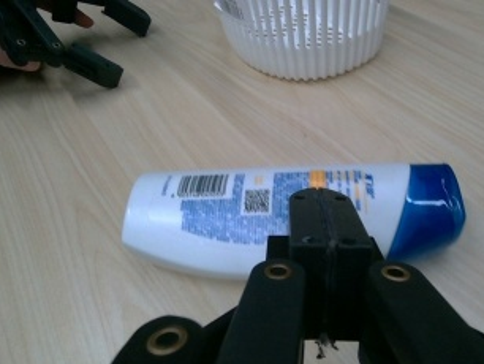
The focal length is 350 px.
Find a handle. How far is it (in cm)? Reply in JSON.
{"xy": [307, 32], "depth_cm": 23.9}
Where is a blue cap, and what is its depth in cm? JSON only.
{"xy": [434, 211], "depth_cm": 15.7}
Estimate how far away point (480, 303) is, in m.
0.164
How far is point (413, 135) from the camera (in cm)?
23.1
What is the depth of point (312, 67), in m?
0.261
